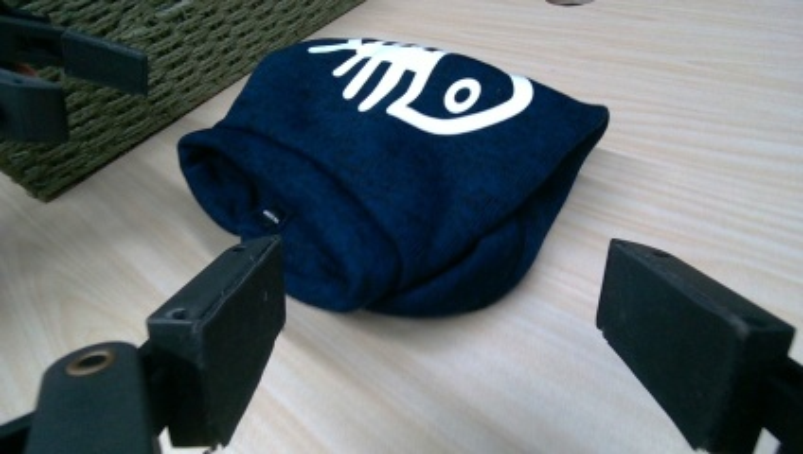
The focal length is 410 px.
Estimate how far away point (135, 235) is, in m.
0.263
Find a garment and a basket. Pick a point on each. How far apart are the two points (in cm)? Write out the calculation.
Garment: at (408, 171), depth ~ 19.4 cm
Basket: at (192, 57), depth ~ 34.2 cm
Gap in the image plane ~ 21.2 cm
Depth gap = 34.2 - 19.4 = 14.8 cm
Distance = sqrt(gap in the image plane**2 + depth gap**2) = sqrt(21.2**2 + 14.8**2) = 25.9 cm
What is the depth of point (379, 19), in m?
0.417
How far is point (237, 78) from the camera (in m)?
0.379
